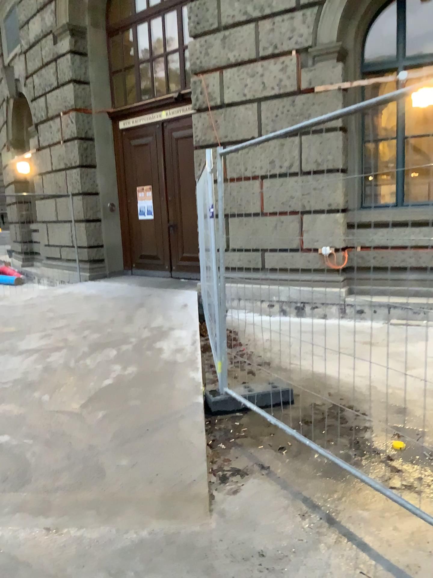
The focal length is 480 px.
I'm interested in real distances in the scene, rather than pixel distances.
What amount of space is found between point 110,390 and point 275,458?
1.55 metres

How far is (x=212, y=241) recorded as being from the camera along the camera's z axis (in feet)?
11.8

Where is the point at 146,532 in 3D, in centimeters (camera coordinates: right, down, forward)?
(-32, 116, 223)

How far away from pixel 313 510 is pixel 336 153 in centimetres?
178

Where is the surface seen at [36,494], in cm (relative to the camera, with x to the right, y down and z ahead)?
(-95, 112, 254)

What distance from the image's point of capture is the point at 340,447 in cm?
280

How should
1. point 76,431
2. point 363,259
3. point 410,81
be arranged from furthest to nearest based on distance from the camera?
1. point 76,431
2. point 363,259
3. point 410,81

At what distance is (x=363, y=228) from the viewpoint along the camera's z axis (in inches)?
89.8

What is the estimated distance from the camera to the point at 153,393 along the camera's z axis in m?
3.82

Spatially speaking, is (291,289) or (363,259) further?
(291,289)

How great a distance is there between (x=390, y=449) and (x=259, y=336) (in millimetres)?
1064

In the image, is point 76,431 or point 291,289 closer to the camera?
point 291,289

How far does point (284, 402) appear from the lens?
10.6ft

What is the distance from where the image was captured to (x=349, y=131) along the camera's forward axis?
7.51 feet

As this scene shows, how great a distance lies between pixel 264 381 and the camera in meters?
3.68

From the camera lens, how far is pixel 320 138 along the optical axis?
2465mm

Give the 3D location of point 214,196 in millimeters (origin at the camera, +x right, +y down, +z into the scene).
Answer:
(-10, -638, 3543)

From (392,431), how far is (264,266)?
1401 millimetres

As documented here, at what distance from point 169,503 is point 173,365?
1.98 metres

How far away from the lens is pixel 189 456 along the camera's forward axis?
2.89 metres

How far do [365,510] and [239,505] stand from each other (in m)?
0.63

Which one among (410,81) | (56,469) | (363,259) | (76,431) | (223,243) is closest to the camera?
(410,81)

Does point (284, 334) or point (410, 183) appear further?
point (284, 334)
